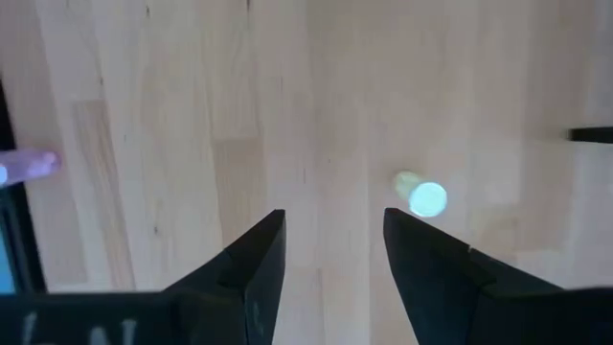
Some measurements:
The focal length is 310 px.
What lateral offset do the fingertips have to make up to be aligned with the white cap seen at (428, 195)? (Unit: cm) A rough figure will do. Use a full sentence.
=> Lining my fingers up with the white cap seen at (428, 195) takes a sideways move of 8 cm right.
Teleop check — nudging the hand 26 cm forward, would it still be short of the white cap seen at (428, 195)? True or false?
=> False
